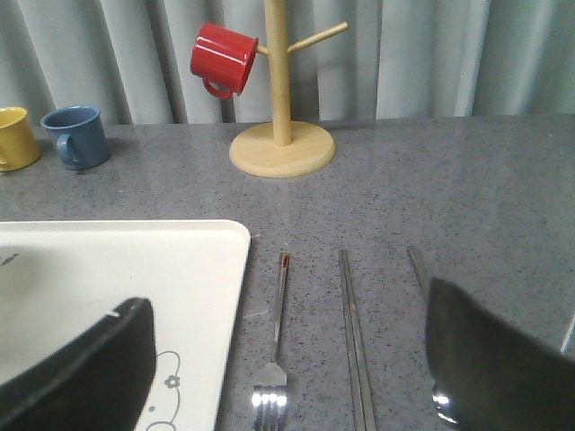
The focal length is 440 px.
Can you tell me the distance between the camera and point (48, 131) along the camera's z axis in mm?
579

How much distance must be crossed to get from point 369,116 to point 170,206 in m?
0.36

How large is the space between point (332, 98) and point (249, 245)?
340 mm

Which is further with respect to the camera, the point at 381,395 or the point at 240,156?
the point at 240,156

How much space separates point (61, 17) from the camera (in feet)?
2.11

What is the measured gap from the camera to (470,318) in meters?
0.10

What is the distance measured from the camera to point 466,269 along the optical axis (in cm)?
41.8

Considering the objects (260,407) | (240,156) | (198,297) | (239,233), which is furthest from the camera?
(240,156)

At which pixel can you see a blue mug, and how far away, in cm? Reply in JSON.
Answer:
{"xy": [79, 136], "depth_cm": 58.6}

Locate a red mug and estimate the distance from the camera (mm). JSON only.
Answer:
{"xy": [223, 58], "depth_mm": 519}

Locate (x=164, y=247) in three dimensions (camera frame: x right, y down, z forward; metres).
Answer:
(-0.126, 0.044, 0.466)

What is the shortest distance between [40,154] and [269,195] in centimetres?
36.3

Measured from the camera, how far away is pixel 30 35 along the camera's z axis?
65.8 centimetres

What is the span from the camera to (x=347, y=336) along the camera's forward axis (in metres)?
0.36

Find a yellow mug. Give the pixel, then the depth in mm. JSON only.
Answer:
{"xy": [16, 137], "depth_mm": 606}

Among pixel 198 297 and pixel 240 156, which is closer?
pixel 198 297

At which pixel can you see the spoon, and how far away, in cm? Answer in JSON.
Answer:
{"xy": [418, 267], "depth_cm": 42.0}

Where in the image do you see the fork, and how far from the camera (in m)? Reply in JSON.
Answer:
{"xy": [274, 359], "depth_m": 0.349}

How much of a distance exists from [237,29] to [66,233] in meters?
0.37

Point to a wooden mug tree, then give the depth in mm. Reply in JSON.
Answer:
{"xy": [281, 126], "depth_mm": 602}

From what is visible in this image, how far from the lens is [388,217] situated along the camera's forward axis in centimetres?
48.9

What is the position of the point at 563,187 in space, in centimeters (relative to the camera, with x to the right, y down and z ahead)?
(32.3, -2.1, 51.7)

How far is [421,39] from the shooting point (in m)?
0.63
